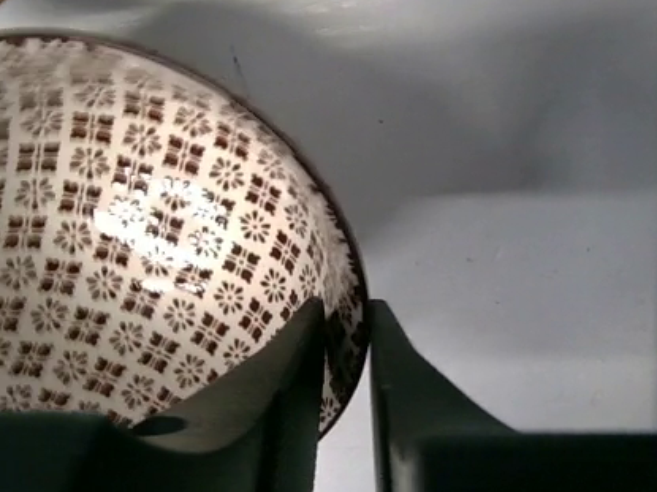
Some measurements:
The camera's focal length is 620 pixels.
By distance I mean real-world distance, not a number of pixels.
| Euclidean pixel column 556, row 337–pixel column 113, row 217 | 139 millimetres |
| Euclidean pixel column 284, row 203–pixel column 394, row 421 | 79 millimetres |
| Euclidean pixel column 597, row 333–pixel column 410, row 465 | 178 millimetres |
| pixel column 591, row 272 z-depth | 184 millimetres |
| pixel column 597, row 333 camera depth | 194 millimetres |
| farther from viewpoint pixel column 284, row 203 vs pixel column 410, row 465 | pixel column 284, row 203 |
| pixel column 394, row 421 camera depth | 76 millimetres |
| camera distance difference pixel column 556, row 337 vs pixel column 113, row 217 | 40 millimetres |
